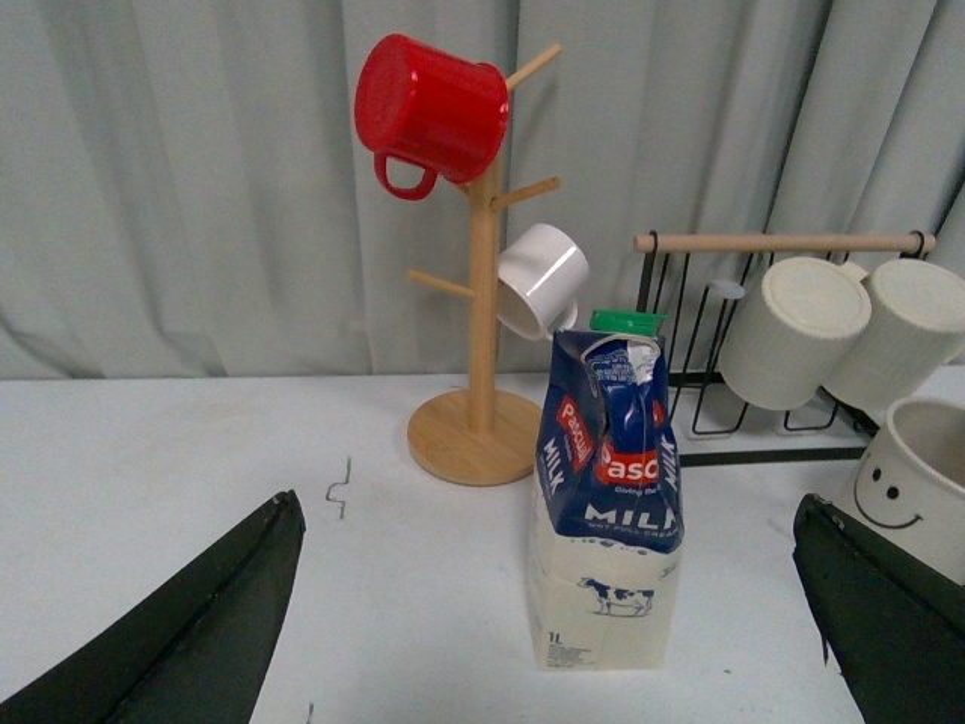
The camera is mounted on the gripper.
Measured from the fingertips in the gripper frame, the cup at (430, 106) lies 0.04 m left, 0.03 m up and 0.28 m forward.
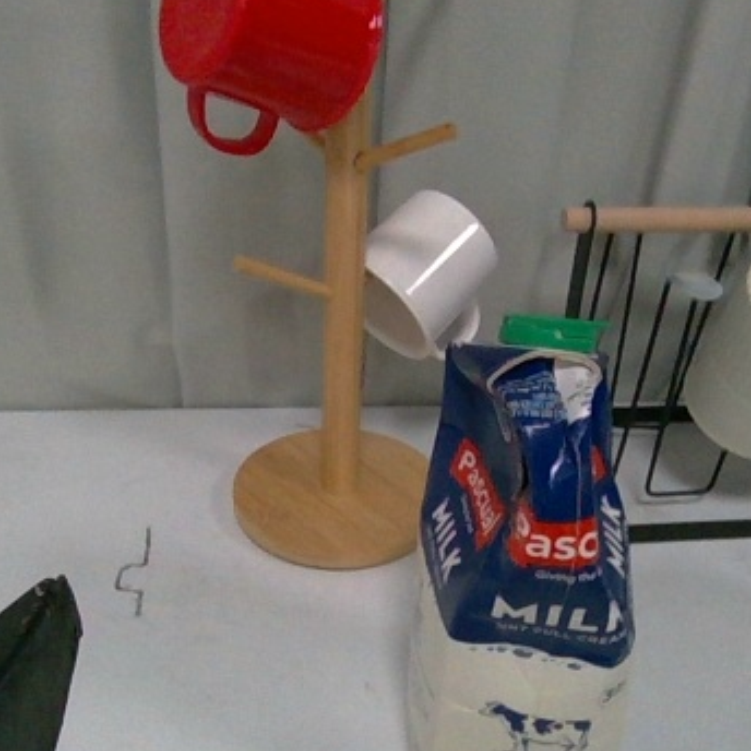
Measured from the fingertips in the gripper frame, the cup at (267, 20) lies 0.04 m left, 0.03 m up and 0.28 m forward.
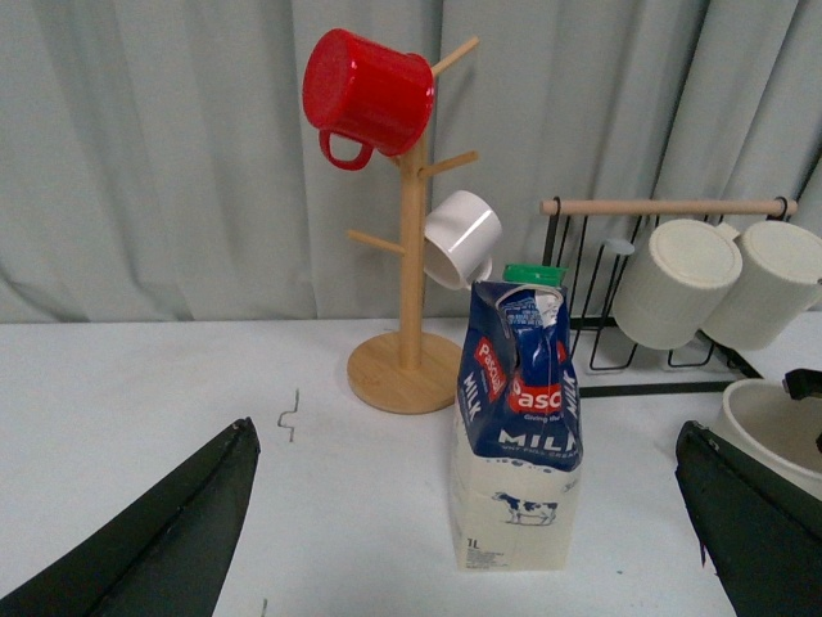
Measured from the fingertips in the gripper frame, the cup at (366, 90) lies 0.04 m left, 0.03 m up and 0.28 m forward.
